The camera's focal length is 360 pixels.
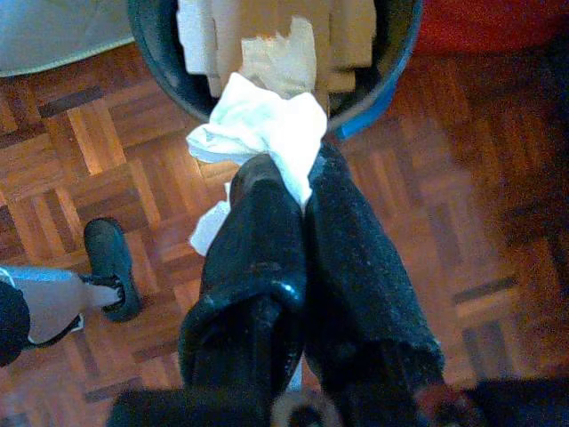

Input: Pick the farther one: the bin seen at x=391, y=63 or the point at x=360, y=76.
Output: The point at x=360, y=76
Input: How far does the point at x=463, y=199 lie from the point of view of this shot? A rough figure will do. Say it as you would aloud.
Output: Twenty-six inches
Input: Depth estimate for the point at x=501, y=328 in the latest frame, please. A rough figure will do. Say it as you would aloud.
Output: Twenty-seven inches
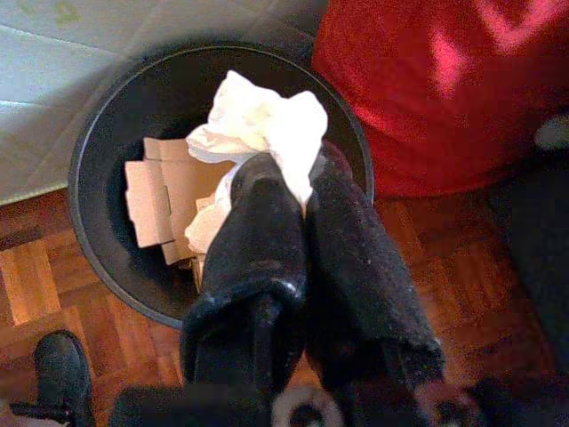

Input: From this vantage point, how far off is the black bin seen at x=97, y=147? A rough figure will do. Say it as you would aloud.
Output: Fourteen inches
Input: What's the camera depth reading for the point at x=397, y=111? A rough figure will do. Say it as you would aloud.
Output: Fifteen inches
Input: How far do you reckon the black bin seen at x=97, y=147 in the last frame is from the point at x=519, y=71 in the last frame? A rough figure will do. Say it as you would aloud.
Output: Sixteen inches
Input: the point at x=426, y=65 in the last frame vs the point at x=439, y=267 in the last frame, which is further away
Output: The point at x=439, y=267 in the last frame
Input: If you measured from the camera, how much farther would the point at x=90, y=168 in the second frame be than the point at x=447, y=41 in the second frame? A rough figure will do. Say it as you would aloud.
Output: Three inches
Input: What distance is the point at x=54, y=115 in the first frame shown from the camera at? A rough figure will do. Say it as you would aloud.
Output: Twenty-five inches
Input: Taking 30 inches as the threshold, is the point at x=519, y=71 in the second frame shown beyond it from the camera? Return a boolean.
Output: False
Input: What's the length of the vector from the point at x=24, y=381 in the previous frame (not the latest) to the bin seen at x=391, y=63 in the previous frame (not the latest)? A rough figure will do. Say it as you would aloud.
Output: Thirty-three inches
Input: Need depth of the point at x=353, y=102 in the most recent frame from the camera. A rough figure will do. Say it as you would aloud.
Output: Fifteen inches
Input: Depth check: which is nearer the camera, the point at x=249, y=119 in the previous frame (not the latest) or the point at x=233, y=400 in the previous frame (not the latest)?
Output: The point at x=233, y=400 in the previous frame (not the latest)
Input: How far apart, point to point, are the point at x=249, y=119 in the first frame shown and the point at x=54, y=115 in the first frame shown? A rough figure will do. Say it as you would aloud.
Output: Twenty-eight inches
